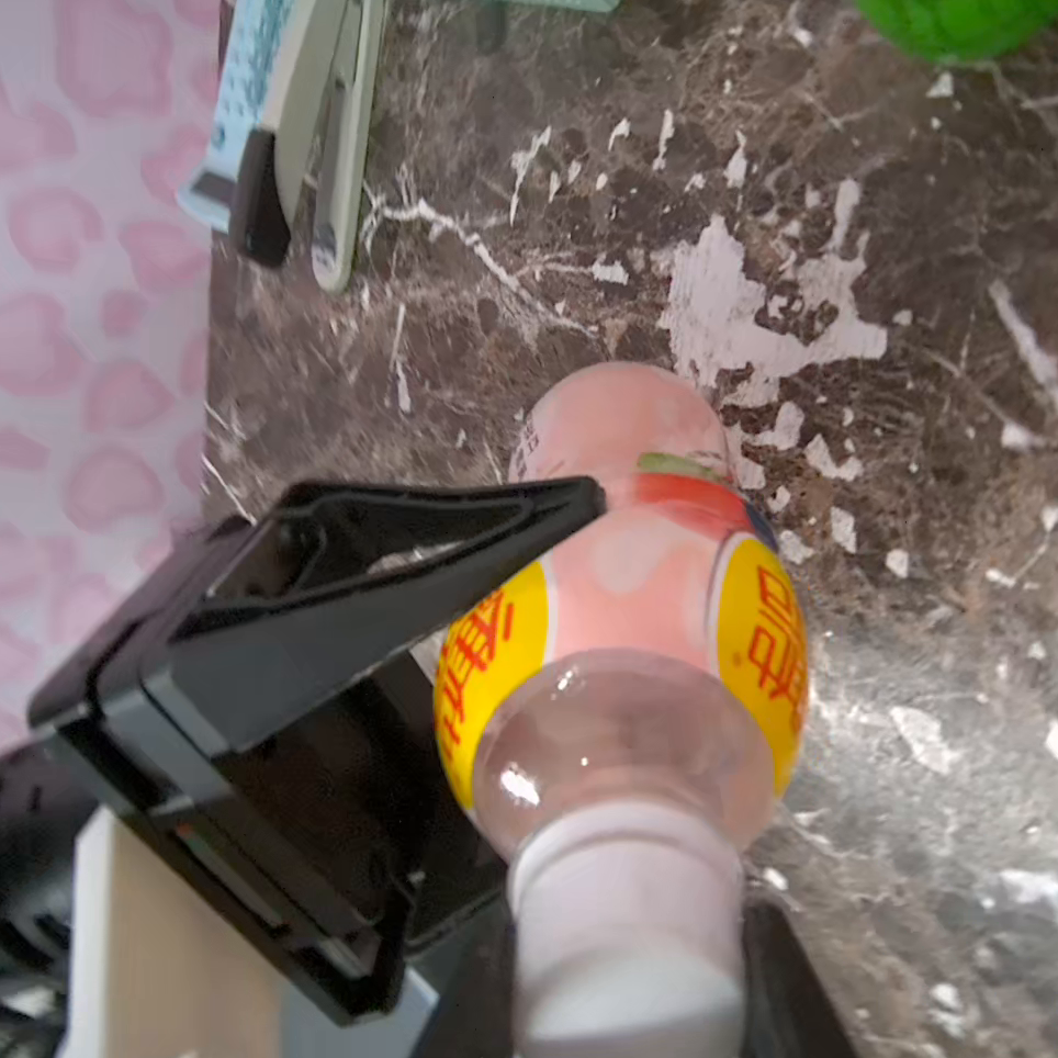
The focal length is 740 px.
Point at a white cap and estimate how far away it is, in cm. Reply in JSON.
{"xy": [628, 874], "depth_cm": 8.6}
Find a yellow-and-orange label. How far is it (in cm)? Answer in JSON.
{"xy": [496, 641], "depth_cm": 12.4}
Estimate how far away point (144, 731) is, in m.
0.13
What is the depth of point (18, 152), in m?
0.51
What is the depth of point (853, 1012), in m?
0.27
